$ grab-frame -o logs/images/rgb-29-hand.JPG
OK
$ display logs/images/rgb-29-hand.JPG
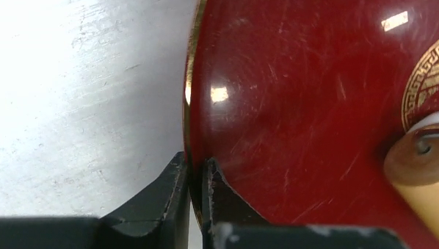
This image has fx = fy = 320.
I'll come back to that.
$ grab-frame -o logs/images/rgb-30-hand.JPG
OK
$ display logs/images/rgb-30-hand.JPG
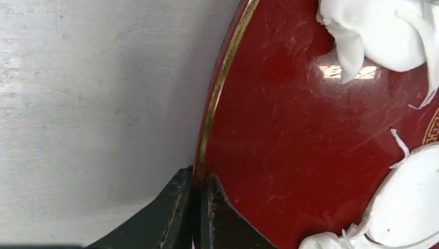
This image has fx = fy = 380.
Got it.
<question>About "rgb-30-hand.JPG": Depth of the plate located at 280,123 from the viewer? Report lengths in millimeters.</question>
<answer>148 mm</answer>
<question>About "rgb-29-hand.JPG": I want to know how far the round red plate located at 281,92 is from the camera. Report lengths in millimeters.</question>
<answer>141 mm</answer>
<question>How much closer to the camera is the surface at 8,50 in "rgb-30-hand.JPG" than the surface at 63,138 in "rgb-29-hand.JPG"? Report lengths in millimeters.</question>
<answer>24 mm</answer>
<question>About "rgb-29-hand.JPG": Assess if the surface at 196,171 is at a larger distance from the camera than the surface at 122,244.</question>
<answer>yes</answer>
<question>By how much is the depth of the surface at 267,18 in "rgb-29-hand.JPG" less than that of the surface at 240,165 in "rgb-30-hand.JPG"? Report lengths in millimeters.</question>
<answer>22 mm</answer>
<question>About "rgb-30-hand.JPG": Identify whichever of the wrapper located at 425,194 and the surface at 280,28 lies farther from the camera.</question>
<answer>the wrapper located at 425,194</answer>
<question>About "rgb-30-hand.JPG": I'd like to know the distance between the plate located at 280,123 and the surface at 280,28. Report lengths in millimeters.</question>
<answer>37 mm</answer>
